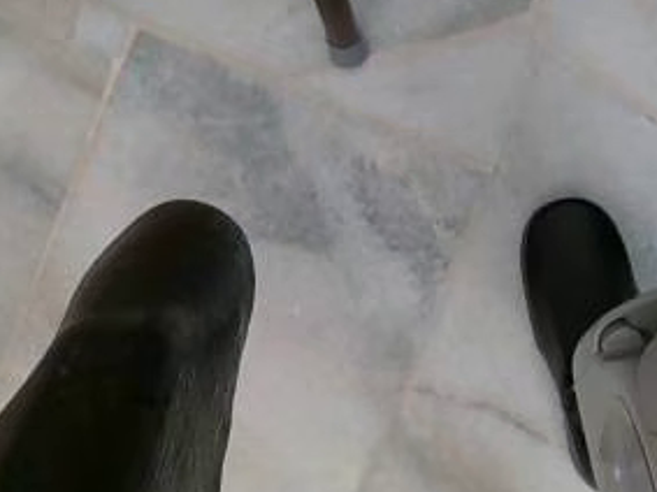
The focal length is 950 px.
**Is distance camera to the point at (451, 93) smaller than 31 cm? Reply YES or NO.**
NO

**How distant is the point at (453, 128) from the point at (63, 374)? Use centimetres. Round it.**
Roughly 57 cm

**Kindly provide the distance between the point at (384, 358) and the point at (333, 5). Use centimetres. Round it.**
Roughly 24 cm

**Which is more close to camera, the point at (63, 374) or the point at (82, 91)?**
The point at (63, 374)

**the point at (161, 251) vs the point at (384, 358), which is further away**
The point at (384, 358)

